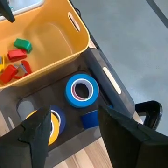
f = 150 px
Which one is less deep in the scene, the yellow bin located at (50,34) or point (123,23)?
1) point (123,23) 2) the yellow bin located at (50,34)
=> 2) the yellow bin located at (50,34)
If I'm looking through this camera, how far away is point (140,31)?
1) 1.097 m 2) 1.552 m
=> 2) 1.552 m
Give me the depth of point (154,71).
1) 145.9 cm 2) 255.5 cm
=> 1) 145.9 cm
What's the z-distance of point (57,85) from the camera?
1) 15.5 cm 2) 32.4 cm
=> 2) 32.4 cm
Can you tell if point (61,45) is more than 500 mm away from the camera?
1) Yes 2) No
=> 2) No
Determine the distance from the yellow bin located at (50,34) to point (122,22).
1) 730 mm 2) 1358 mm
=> 2) 1358 mm
